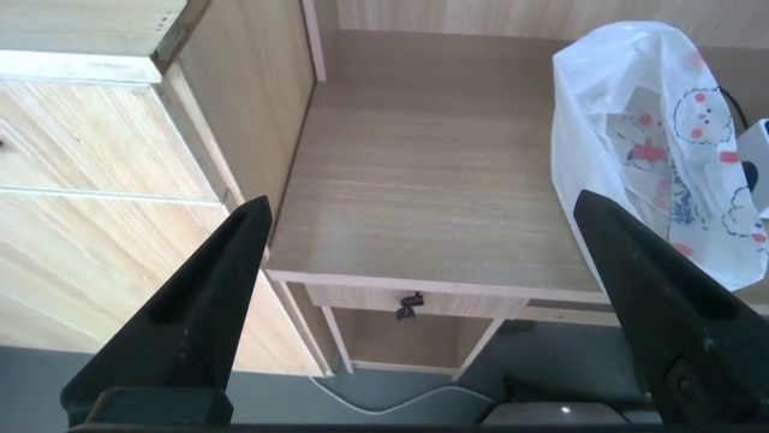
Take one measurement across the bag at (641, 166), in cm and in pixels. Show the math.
Actual size: about 19.8 cm
Opposite edges: (556, 191), (735, 139)
Apparent size = sqrt((735 - 556)^2 + (191 - 139)^2) = 186 px
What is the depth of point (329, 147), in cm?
51.7
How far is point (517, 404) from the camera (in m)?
0.96
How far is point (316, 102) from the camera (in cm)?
56.2
